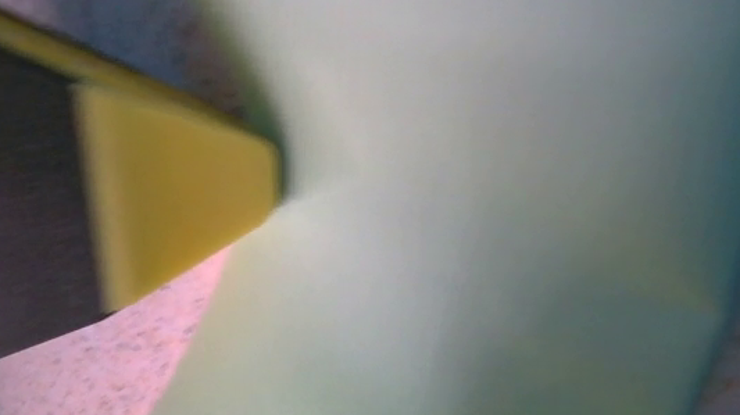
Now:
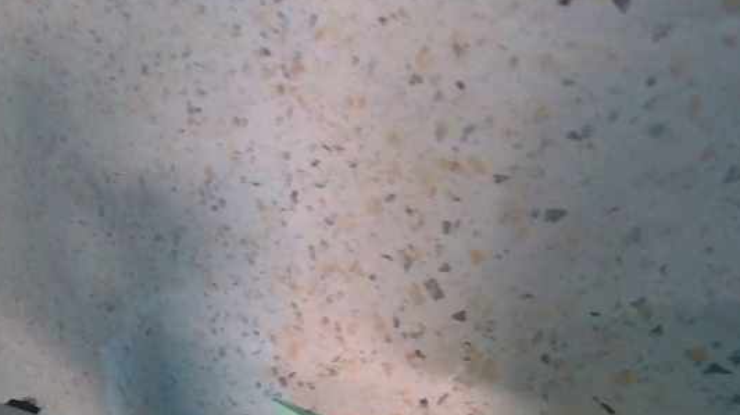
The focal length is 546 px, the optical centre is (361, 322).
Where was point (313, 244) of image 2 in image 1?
out of view
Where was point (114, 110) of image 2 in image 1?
out of view
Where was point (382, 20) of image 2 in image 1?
out of view
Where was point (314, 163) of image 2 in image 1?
out of view
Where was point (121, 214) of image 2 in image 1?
out of view
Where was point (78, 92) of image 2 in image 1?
out of view
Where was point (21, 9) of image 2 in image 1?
out of view
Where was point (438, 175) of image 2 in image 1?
out of view
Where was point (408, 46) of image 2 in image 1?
out of view
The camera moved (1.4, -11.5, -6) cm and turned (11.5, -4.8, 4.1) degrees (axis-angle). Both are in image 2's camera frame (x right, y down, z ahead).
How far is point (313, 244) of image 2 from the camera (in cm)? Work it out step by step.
In image 1: out of view, so can't triangulate
Depth ≈ 13.1 cm
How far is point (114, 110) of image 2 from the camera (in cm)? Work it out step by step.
In image 1: out of view, so can't triangulate
Depth ≈ 18.4 cm
